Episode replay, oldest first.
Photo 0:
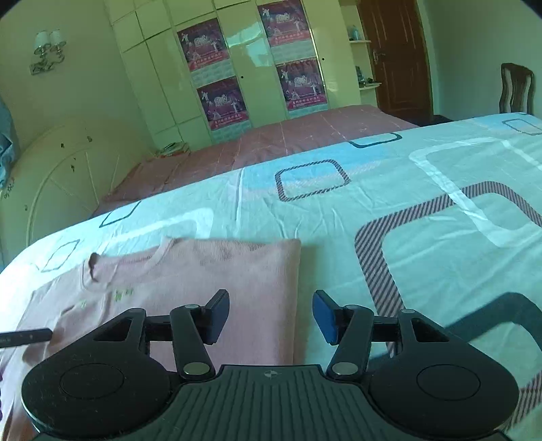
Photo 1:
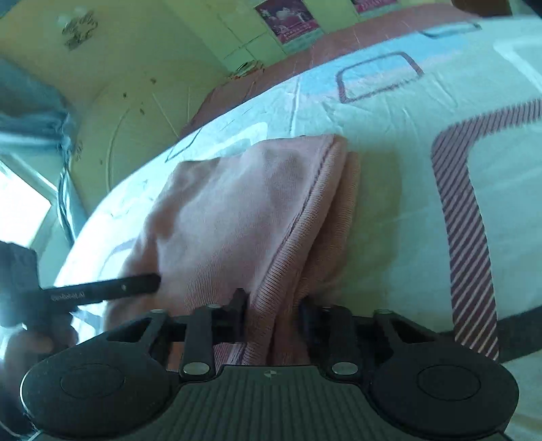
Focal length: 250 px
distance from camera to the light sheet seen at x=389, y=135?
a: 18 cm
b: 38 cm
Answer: a
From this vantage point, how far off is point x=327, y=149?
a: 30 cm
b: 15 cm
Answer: b
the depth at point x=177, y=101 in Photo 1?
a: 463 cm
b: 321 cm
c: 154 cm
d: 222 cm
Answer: c
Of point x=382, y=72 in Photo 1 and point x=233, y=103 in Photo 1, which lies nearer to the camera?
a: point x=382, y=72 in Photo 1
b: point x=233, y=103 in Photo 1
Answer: a
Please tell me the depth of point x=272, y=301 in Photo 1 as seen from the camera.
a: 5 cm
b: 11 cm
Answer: b
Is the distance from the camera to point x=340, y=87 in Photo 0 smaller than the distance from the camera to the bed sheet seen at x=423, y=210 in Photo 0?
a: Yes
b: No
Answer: b
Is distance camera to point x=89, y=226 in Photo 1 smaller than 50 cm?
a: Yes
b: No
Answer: b
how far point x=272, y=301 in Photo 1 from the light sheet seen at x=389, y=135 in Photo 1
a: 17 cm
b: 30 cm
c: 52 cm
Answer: a
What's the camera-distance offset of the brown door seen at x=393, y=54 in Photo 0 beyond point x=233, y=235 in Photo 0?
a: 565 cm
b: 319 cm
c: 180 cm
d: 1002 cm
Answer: c
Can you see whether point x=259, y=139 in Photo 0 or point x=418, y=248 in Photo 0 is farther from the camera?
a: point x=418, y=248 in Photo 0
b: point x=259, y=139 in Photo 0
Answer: b
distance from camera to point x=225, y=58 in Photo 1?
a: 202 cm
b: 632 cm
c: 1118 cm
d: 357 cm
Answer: a
